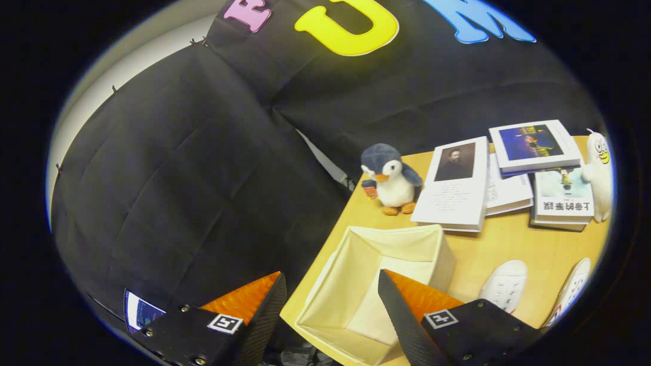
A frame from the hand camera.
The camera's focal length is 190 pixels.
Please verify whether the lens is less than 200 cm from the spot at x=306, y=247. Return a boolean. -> true
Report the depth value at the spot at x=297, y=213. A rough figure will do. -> 105 cm
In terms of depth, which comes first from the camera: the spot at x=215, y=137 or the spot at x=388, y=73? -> the spot at x=388, y=73
